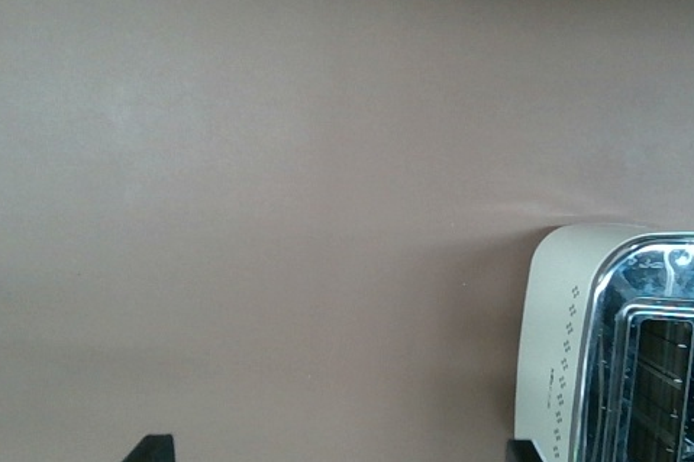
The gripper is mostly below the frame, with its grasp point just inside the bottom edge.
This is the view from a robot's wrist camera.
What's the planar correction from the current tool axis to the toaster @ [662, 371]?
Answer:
209 mm right / 53 mm down
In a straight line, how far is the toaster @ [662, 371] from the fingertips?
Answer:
307 mm
